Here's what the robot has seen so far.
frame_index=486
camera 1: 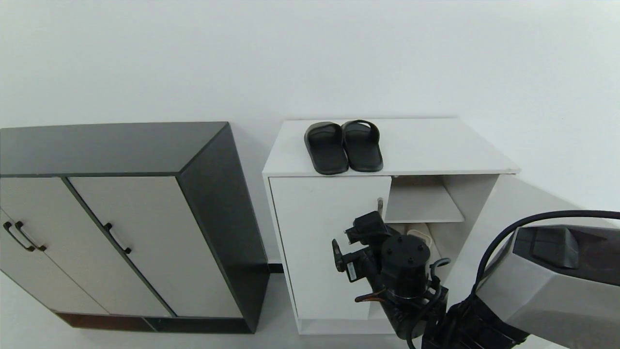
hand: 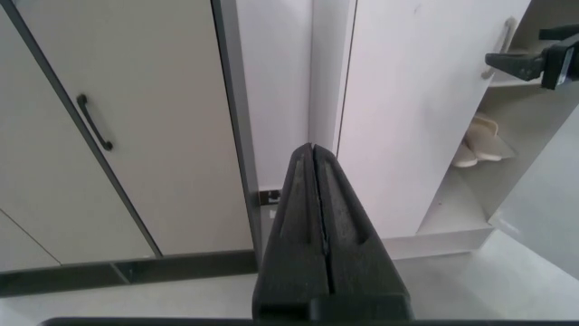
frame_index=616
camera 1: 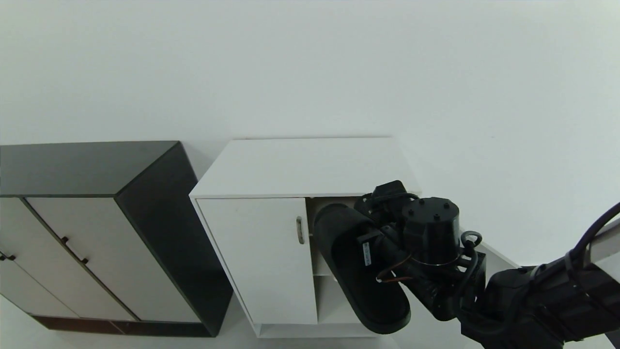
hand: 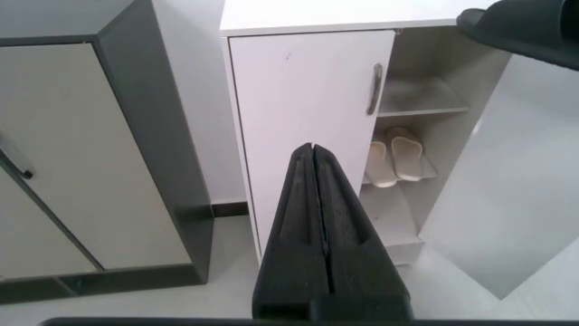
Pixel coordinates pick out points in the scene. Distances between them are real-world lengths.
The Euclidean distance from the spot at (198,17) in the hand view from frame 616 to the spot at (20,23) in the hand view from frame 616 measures thirty-one centimetres.
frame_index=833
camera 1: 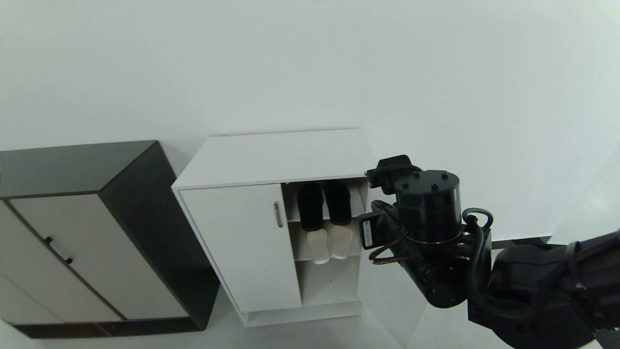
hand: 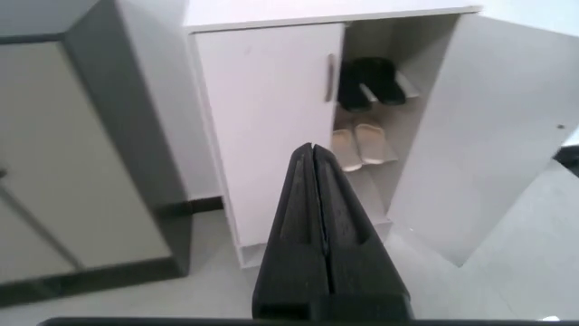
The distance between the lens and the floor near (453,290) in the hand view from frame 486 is eighty-four centimetres.
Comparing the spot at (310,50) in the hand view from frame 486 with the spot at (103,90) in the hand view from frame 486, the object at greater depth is the spot at (310,50) in the hand view from frame 486.
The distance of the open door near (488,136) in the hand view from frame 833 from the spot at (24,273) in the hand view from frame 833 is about one hundred fifteen centimetres.
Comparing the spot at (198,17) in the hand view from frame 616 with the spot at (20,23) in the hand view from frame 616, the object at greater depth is the spot at (198,17) in the hand view from frame 616.
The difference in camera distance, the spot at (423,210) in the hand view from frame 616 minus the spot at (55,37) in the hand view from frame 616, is forty-three centimetres.
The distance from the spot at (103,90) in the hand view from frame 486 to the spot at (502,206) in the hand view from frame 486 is ninety-two centimetres.
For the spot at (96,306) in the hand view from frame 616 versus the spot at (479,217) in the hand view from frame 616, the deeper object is the spot at (96,306) in the hand view from frame 616.
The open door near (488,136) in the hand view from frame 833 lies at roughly fifty-nine centimetres from the camera.
